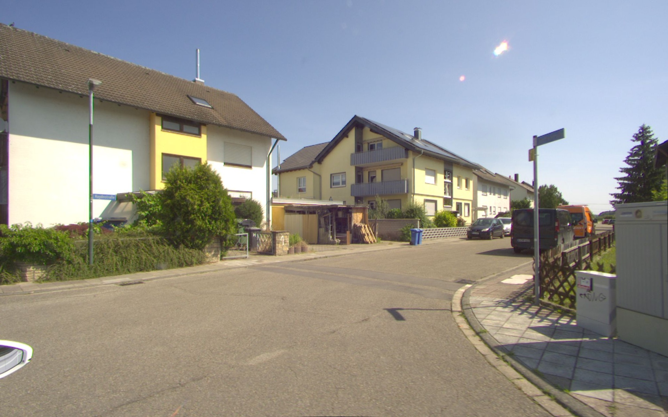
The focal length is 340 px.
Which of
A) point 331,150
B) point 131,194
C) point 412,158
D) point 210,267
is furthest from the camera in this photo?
point 331,150

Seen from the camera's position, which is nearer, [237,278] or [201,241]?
[237,278]

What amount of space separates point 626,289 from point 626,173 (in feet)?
190

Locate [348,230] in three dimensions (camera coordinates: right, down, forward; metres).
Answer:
(0.91, 0.97, 21.82)

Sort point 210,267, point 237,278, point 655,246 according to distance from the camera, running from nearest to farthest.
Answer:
point 655,246, point 237,278, point 210,267

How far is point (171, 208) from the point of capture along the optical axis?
1141cm

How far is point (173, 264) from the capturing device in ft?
36.0

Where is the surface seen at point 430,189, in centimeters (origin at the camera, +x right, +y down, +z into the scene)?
(862, -218, 3074)

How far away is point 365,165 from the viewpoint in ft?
105

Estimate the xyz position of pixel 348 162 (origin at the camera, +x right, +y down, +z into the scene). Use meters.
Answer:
(1.32, -4.89, 33.21)

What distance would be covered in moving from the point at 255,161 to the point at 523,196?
61.8 m

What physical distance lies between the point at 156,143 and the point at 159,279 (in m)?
9.75

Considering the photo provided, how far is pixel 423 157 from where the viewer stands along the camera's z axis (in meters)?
29.9

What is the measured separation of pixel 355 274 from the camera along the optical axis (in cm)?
955

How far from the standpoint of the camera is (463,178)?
36.3 metres

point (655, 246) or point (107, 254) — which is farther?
point (107, 254)

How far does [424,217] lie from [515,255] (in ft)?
34.5

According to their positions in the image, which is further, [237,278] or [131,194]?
[131,194]

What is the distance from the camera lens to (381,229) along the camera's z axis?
83.2 ft

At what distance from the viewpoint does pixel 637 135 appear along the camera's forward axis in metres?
47.0

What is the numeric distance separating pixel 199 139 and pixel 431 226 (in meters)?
17.3

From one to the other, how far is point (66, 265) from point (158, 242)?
2454 mm

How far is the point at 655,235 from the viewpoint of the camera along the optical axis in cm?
369
